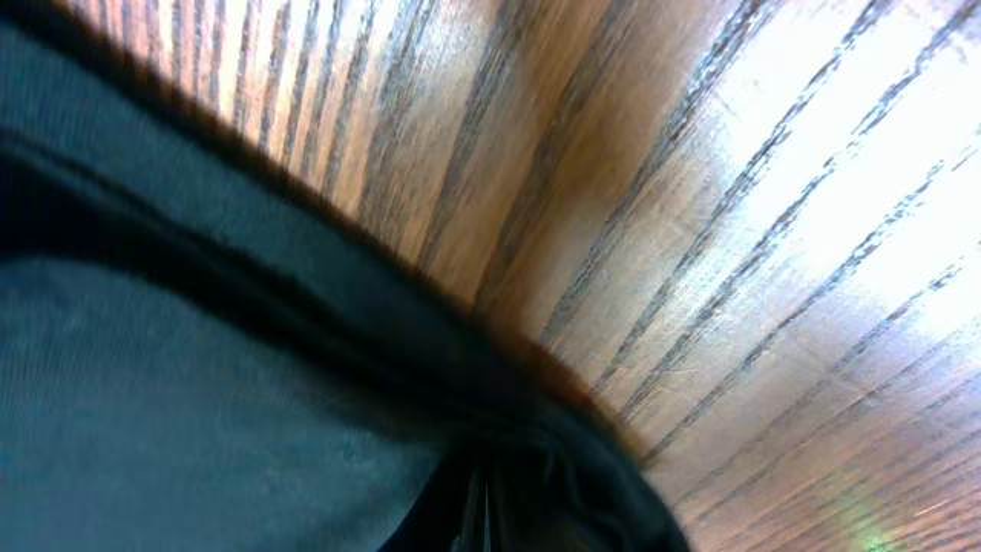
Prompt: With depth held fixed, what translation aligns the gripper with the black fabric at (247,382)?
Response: 44 mm left, 15 mm up.

